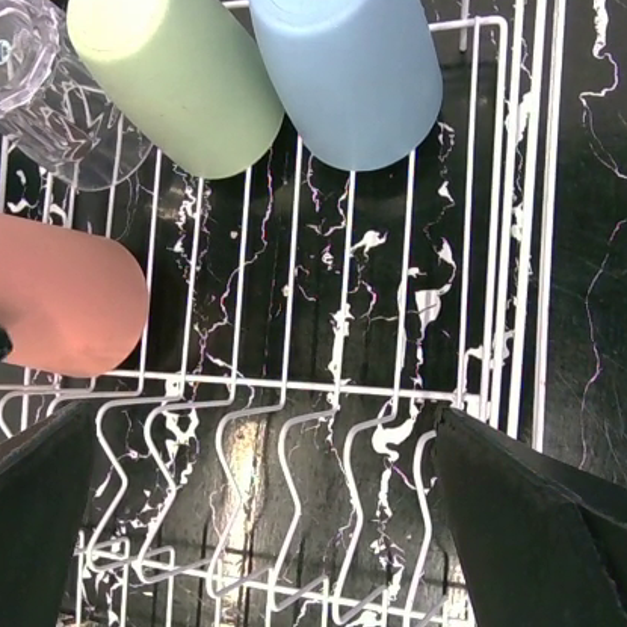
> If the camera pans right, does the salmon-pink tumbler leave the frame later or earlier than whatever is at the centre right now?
Earlier
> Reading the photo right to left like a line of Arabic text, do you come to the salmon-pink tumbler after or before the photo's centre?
After
